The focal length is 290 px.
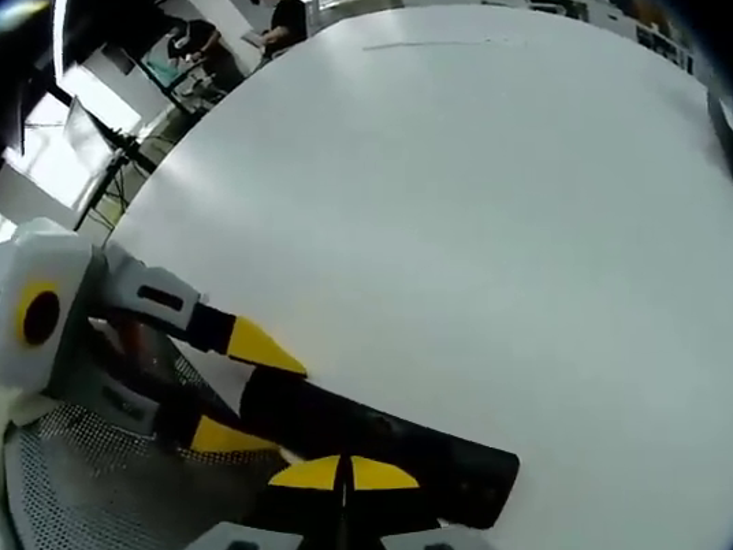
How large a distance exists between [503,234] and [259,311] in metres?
0.168

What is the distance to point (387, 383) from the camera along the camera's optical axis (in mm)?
137

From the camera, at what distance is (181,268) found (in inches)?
10.42

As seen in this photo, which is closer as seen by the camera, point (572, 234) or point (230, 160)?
point (572, 234)

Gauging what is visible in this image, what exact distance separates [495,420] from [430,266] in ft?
0.297

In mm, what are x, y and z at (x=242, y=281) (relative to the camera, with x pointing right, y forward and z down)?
(-97, 213, 3)

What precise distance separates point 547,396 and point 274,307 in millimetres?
173

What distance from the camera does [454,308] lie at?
145 mm

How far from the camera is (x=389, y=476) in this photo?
7.3 centimetres

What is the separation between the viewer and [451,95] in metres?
0.252

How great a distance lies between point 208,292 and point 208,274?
0.85 inches

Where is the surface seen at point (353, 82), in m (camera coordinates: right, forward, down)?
(-0.011, 0.346, -0.278)

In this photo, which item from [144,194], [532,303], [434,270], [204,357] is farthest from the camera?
[144,194]

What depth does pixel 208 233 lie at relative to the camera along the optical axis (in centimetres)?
27.4

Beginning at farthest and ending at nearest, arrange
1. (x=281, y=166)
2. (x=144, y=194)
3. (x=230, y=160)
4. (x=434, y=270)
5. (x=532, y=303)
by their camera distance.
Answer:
1. (x=144, y=194)
2. (x=230, y=160)
3. (x=281, y=166)
4. (x=434, y=270)
5. (x=532, y=303)

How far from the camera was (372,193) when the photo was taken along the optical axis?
209 mm

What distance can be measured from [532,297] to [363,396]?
0.338ft

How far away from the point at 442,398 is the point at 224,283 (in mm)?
190

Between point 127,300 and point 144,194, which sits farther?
point 144,194

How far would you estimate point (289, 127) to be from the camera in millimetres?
331

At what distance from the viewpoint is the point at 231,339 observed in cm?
10.8

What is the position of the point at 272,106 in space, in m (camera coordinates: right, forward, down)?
(-0.149, 0.414, -0.295)

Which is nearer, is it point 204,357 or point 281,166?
point 204,357
